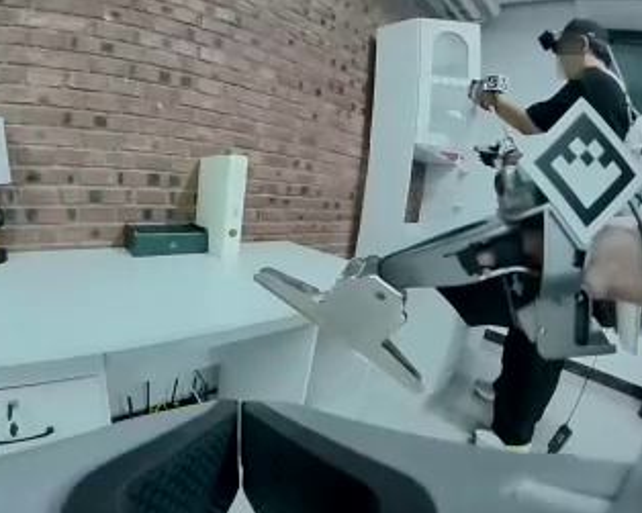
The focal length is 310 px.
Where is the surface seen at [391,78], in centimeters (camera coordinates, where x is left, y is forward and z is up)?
(-40.1, 151.9, 91.6)

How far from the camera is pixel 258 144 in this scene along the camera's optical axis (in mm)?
1186

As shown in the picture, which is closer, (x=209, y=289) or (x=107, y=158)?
(x=209, y=289)

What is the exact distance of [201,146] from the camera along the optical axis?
1001 millimetres

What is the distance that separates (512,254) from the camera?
0.720ft

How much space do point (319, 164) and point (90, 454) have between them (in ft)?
4.958

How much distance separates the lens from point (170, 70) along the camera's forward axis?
848 millimetres

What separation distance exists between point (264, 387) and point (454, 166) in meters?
1.995

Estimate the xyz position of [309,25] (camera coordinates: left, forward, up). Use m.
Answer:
(0.000, 1.255, 1.071)

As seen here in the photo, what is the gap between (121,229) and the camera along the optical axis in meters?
0.849

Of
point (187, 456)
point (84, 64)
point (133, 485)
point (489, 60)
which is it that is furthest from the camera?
point (489, 60)

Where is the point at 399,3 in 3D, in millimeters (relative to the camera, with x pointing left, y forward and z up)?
(-621, 1786, 1684)

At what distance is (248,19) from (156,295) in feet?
3.679

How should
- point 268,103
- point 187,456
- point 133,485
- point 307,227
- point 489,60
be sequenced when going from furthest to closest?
point 489,60
point 307,227
point 268,103
point 187,456
point 133,485

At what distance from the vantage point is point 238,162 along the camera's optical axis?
857 mm

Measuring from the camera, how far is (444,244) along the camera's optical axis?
221 millimetres

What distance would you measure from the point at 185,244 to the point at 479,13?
2876 millimetres

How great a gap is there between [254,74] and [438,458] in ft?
4.315

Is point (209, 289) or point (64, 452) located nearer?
point (64, 452)

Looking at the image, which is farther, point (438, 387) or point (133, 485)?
point (438, 387)

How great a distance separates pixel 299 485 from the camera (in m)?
0.076

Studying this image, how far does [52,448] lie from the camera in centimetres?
5.4

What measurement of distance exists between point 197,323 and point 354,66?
62.88 inches
